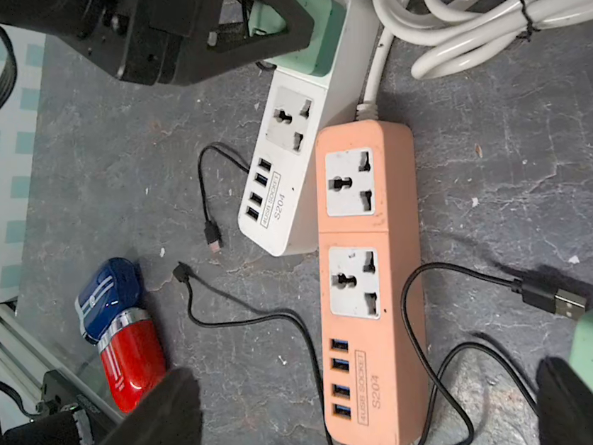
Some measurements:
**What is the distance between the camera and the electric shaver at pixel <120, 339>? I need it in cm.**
Roughly 44.3 cm.

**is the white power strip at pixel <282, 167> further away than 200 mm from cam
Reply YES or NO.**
YES

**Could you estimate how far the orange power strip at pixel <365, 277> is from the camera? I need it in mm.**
Maybe 257 mm.

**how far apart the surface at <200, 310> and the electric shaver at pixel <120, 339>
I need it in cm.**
~7.8 cm

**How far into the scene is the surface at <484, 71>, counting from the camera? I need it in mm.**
232 mm.

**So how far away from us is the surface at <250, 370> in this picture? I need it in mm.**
The surface at <250, 370> sits about 372 mm away.

